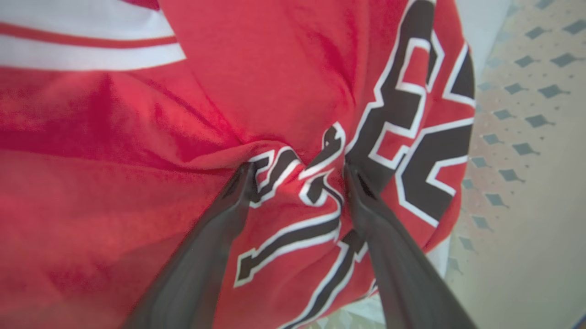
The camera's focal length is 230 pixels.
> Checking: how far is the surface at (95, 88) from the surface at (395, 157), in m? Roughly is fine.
0.14 m.
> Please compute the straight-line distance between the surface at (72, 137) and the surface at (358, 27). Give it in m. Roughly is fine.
0.14 m.
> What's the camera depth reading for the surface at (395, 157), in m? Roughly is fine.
0.10 m.
